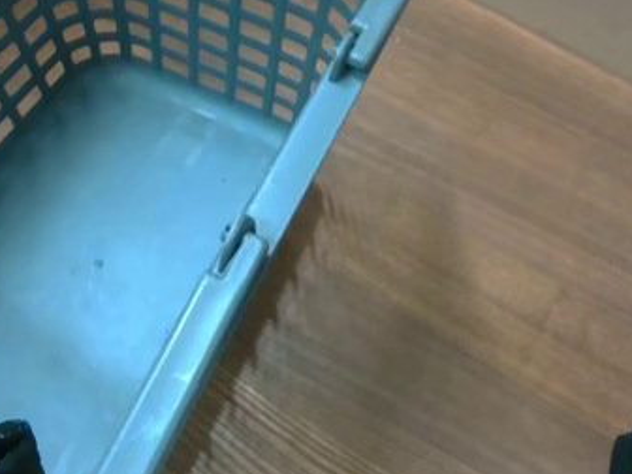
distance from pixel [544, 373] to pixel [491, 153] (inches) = 8.6
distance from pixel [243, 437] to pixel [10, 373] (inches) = 6.8
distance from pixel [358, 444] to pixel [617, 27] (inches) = 19.8
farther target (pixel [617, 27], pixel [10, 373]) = pixel [617, 27]
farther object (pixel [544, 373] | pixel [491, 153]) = pixel [491, 153]
